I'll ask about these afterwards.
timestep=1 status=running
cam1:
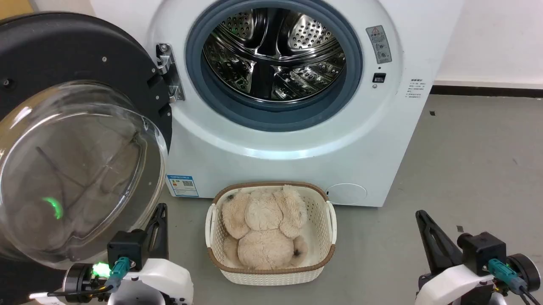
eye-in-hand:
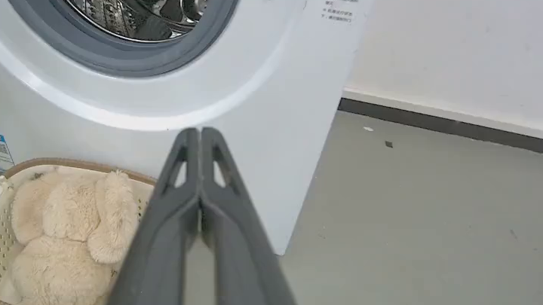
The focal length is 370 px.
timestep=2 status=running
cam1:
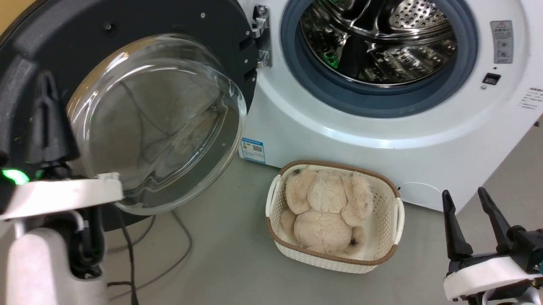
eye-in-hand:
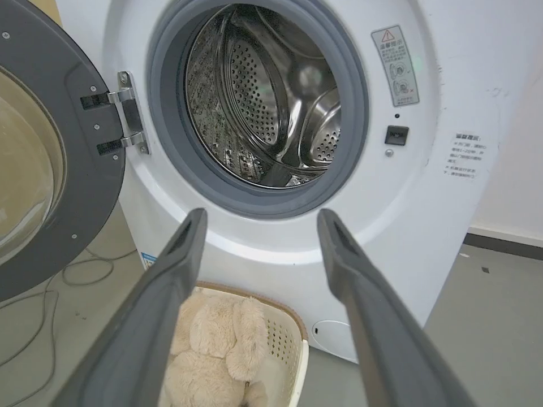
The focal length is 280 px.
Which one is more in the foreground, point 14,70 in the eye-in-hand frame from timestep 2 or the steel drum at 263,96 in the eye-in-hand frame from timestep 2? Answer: point 14,70 in the eye-in-hand frame from timestep 2
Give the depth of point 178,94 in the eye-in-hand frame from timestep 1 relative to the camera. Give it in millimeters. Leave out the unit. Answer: 487
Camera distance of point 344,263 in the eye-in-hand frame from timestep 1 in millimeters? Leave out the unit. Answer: 711
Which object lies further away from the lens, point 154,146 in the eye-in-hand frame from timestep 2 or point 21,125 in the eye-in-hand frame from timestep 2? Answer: point 154,146 in the eye-in-hand frame from timestep 2
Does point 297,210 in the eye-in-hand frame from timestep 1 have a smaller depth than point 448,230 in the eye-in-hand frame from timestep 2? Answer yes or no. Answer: No.
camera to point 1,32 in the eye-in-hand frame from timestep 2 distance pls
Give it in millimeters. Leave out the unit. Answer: 297
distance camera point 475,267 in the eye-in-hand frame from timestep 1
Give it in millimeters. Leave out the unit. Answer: 762
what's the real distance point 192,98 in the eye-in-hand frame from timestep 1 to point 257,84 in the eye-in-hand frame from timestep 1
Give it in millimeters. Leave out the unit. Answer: 99
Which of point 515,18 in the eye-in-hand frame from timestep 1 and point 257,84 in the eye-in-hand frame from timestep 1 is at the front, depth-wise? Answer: point 257,84 in the eye-in-hand frame from timestep 1
